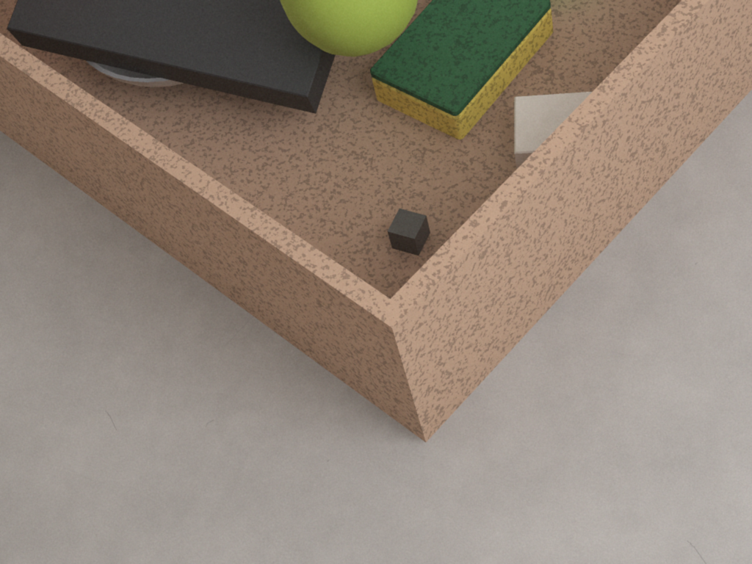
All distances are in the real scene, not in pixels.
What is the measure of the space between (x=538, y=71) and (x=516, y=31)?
0.033 metres

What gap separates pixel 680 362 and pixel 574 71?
21.9 centimetres

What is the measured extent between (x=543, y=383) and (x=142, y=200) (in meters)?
0.255

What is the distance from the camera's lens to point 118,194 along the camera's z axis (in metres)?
0.901

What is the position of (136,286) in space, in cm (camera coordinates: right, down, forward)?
(-14.5, 0.2, 90.9)

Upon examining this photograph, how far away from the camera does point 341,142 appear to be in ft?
3.088

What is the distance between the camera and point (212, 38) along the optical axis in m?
0.922

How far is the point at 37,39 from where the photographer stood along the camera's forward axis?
3.117 ft

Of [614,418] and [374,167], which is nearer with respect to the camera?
[614,418]

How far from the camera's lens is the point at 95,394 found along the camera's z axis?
34.29 inches

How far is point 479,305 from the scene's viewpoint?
30.71 inches

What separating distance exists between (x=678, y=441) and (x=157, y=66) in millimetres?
392

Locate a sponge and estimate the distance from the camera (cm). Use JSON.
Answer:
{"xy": [460, 59], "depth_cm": 92.4}

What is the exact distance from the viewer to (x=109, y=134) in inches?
32.38

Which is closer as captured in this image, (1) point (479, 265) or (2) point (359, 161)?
(1) point (479, 265)

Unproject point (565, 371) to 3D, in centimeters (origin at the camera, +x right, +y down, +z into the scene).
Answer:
(10.5, 5.0, 82.8)

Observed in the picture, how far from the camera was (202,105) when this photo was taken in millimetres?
978

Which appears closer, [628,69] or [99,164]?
[628,69]
